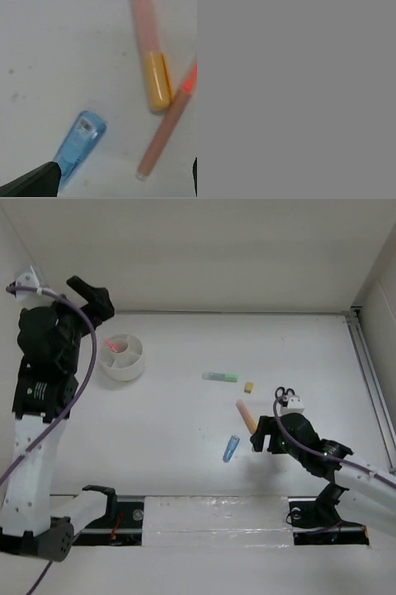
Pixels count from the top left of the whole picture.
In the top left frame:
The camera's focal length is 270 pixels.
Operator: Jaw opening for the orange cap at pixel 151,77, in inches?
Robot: Around 0.8 in, I'd say.
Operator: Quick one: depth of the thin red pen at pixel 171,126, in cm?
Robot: It's roughly 21.6 cm from the lens.
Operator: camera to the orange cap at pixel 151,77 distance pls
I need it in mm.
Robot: Approximately 210 mm.
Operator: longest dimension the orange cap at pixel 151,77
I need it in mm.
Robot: Approximately 46 mm.
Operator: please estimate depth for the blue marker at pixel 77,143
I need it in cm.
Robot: It's roughly 23.5 cm from the lens.
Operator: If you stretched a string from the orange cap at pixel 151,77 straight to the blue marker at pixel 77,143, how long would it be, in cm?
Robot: Close to 8.7 cm.
